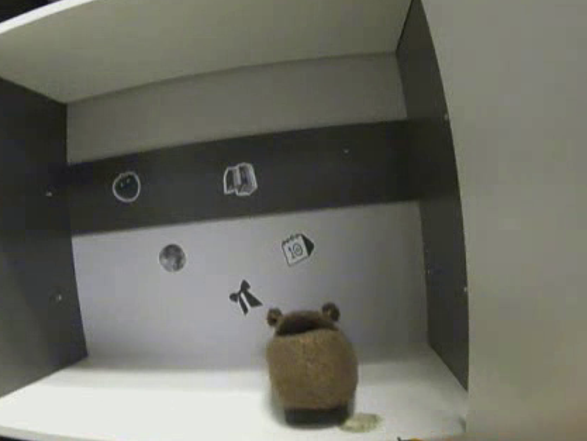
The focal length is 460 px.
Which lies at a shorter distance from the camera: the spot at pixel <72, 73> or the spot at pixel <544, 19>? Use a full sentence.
In this photo, of the spot at pixel <72, 73> and the spot at pixel <544, 19>, the one closer to the camera is the spot at pixel <544, 19>.

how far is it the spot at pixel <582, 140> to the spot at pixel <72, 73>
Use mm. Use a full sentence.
The distance separating the spot at pixel <582, 140> and the spot at pixel <72, 73> is roughly 579 millimeters.

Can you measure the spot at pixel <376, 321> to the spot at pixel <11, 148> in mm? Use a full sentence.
The actual distance between the spot at pixel <376, 321> and the spot at pixel <11, 148> is close to 536 millimeters.

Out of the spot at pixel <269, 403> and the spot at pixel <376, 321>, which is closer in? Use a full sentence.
In the comparison between the spot at pixel <269, 403> and the spot at pixel <376, 321>, the closer to the camera is the spot at pixel <269, 403>.

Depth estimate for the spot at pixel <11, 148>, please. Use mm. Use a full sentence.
From where the picture was taken, the spot at pixel <11, 148> is about 482 millimeters away.

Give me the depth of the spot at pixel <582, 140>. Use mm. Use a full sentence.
From the viewpoint of this photo, the spot at pixel <582, 140> is 146 millimeters away.

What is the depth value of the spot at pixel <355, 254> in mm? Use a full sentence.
The scene depth at the spot at pixel <355, 254> is 564 millimeters.

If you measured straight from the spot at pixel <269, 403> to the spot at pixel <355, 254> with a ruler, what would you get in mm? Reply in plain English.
Straight-line distance, the spot at pixel <269, 403> to the spot at pixel <355, 254>: 249 millimeters.

